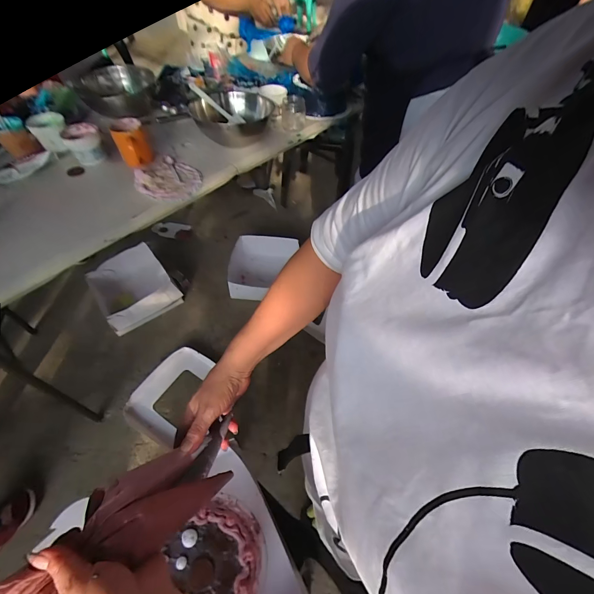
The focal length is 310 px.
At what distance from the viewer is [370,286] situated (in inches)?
9.10

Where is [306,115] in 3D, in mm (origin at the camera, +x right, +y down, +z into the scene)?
(30, -597, 1019)

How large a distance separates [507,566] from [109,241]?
0.784m

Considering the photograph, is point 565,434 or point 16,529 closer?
point 565,434

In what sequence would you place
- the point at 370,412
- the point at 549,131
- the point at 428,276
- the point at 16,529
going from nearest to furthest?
the point at 549,131
the point at 428,276
the point at 370,412
the point at 16,529

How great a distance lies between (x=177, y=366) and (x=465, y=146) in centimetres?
124.8

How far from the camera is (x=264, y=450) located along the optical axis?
3.529ft

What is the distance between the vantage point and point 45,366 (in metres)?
1.235

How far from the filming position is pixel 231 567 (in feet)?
1.829

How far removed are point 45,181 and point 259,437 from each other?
3.341ft

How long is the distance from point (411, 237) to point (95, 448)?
4.280 feet

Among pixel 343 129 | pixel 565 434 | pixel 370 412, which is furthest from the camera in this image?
pixel 343 129

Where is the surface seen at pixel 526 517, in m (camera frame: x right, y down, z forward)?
(0.096, 0.092, 0.129)

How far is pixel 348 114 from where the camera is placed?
3.721ft

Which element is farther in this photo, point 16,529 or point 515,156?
point 16,529

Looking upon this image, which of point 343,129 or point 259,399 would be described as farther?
point 343,129

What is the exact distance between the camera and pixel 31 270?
0.748 metres

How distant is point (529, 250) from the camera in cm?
14.9

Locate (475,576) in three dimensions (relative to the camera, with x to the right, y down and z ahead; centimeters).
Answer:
(7.9, 12.4, 13.7)

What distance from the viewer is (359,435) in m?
0.218

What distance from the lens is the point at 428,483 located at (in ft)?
0.547

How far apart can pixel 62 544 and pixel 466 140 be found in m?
0.439

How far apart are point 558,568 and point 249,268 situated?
158.8cm
